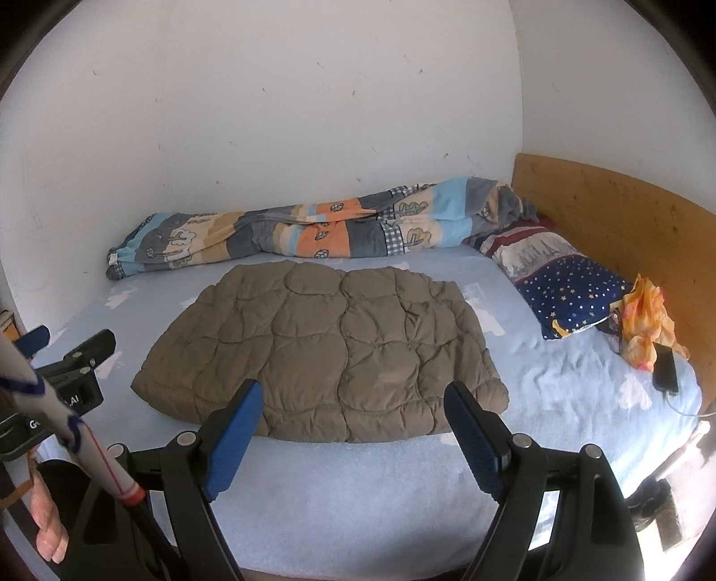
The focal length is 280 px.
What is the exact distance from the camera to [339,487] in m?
0.28

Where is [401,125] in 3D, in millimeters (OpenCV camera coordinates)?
(222, -860, 1073)

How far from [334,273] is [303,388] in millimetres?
231

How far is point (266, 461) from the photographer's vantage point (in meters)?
0.30

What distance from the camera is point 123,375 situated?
16.03 inches

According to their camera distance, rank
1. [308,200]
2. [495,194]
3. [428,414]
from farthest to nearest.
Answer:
[308,200] > [495,194] > [428,414]

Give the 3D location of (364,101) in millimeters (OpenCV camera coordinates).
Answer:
(47, -956, 1010)

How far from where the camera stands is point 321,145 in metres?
1.12

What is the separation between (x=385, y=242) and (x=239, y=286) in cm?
53.3

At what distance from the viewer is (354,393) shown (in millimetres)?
300

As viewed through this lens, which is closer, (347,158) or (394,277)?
(394,277)

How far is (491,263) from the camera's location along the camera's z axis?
829 mm

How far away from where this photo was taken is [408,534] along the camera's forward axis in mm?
221

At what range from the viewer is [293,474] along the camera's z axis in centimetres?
28.9

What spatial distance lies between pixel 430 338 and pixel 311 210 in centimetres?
77.6

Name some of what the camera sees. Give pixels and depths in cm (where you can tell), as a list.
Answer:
- wooden headboard (627,215)
- rolled patterned quilt (309,233): 87.6 cm
- light blue bed sheet (358,492): 27.1 cm
- orange cloth (645,317)
- phone (665,369)
- brown quilted jacket (331,344): 34.3 cm

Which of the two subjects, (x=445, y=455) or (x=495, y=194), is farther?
(x=495, y=194)

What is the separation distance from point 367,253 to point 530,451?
826 millimetres
